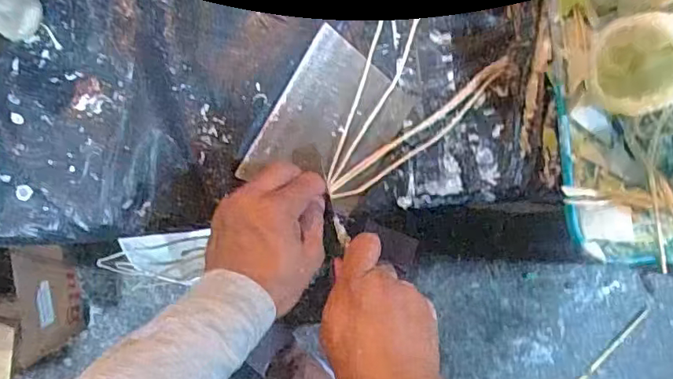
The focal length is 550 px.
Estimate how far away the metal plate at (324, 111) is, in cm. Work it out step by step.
Edge pixels: (331, 26), (241, 179)
Physical span ≈ 14.8 cm
Apparent span = √((331 - 241)² + (179 - 26)²) = 178 px
Depth = focal length × physical span / apparent span = 550 × 14.8 / 178 = 45.7 cm
